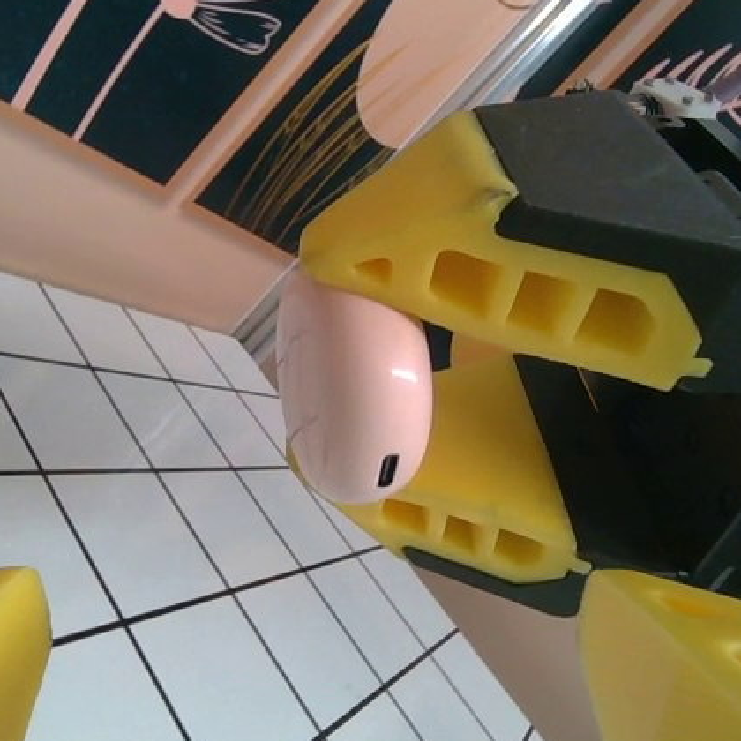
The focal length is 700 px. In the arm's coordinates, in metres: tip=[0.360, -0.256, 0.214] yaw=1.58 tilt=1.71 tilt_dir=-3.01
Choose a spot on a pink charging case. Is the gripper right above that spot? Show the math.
Pink charging case: at (351, 383)
Going straight down, the gripper lands: below the picture
Offset right in the picture: about -0.009 m
Offset up in the picture: about 0.027 m
Picture right, in the arm's axes = (cos(yaw), sin(yaw)) = (cos(1.58), sin(1.58)) = (-0.009, 1.000)
Picture up, in the arm's axes = (-sin(yaw), cos(yaw)) = (-1.000, -0.009)
Move = offset right * picture right + offset up * picture up = -0.009 * (-0.009, 1.000) + 0.027 * (-1.000, -0.009) = (-0.027, -0.009) m
New position = tip + move = (0.360, -0.256) + (-0.027, -0.009) = (0.333, -0.265) m
Distance to move = sqrt((-0.027)^2 + (-0.009)^2) = 0.028 m
Lined up (within 0.02 m)? 0.028 >= 0.02, so no
